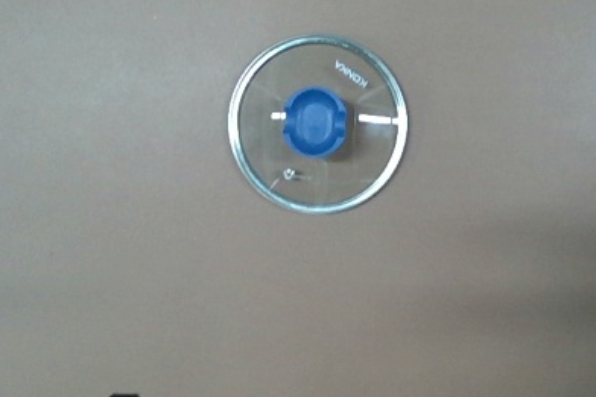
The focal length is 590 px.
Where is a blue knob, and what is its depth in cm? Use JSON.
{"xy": [315, 113], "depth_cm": 52.0}
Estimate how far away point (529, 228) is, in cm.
58.4
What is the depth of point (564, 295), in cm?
59.0
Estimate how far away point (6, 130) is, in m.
0.580
